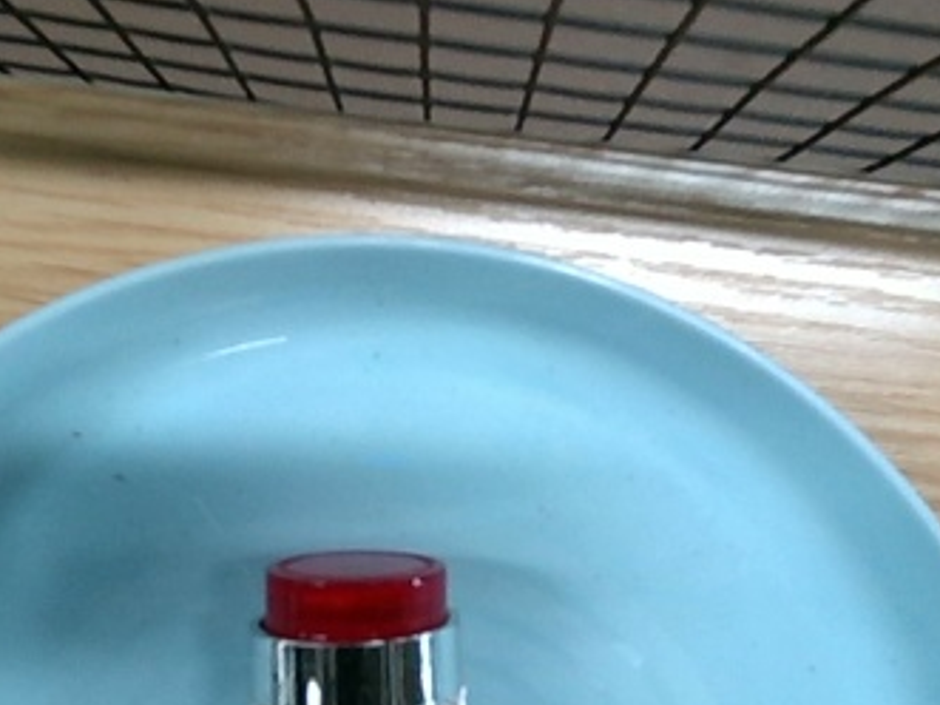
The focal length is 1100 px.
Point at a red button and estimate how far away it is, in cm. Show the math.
Position in the image: (330, 595)
Endpoints: (268, 596), (444, 596)
Size in pixels = 444 - 268 = 176 px
Actual size ≈ 2.3 cm
Distance from the camera = focal length × actual size / size in pixels = 1100 × 2.3 / 176 = 14.4 cm
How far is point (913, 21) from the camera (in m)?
0.104
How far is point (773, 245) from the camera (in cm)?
16.2
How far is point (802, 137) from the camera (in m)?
0.143
